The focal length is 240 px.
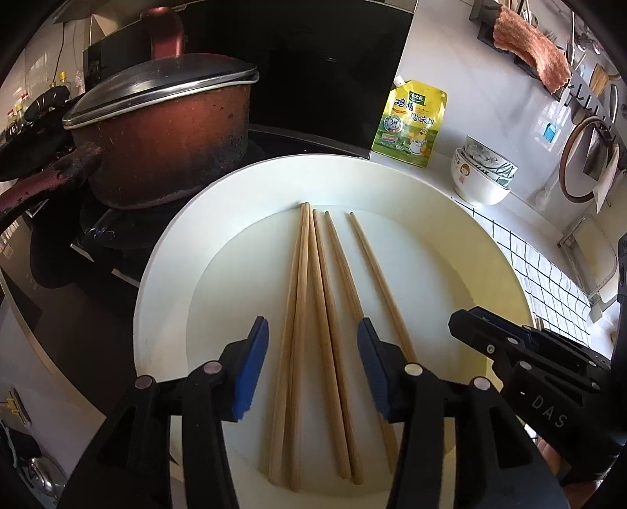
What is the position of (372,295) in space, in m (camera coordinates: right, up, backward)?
(0.048, -0.026, -0.191)

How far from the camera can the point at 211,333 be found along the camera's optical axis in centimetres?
14.9

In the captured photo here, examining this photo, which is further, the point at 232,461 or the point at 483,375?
the point at 483,375

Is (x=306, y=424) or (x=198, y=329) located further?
(x=198, y=329)

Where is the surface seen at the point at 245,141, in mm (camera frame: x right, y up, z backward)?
(-64, 114, -200)

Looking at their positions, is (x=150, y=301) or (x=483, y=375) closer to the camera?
(x=150, y=301)

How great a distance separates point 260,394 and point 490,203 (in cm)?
47.7

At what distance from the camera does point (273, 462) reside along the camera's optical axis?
0.103m

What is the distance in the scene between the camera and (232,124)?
162mm

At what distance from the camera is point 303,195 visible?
8.96 inches

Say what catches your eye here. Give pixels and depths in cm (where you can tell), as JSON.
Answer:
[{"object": "wide white basin", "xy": [165, 251], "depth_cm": 12.2}, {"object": "yellow seasoning pouch", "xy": [412, 121], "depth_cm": 37.9}, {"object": "metal lid", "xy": [163, 73]}]

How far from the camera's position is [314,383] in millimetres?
140

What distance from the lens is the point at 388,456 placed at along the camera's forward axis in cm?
11.2

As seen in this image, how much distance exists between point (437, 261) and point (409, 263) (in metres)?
0.039

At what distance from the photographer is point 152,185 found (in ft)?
0.466

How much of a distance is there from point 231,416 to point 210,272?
0.133 meters

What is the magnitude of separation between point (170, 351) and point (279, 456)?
89 millimetres

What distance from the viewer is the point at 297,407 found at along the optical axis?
12.6 cm
